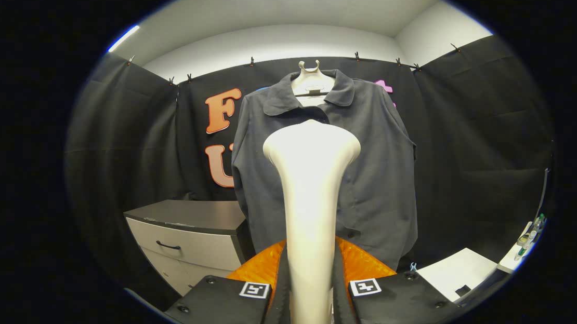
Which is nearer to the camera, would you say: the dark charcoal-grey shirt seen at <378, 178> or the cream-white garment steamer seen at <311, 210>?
the cream-white garment steamer
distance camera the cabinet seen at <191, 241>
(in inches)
roughly 14.8 inches
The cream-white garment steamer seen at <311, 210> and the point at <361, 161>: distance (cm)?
roughly 30.1 centimetres
